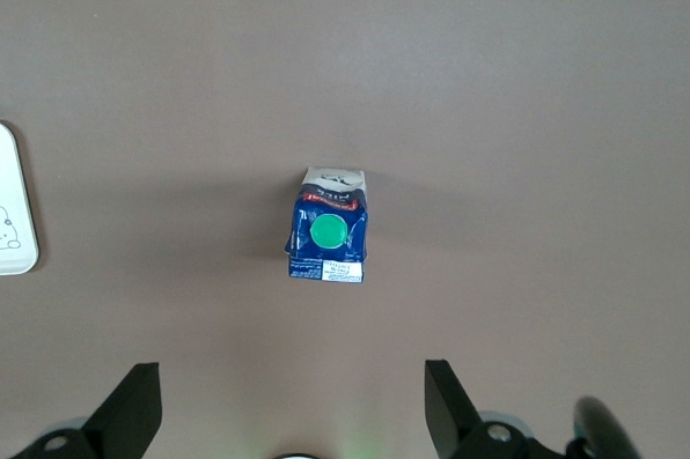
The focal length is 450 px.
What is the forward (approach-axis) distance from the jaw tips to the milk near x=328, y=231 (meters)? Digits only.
0.249

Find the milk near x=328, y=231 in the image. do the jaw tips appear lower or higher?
lower

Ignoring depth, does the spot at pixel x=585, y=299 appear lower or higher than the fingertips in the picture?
higher

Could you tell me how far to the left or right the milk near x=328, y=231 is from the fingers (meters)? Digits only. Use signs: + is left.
-0.019

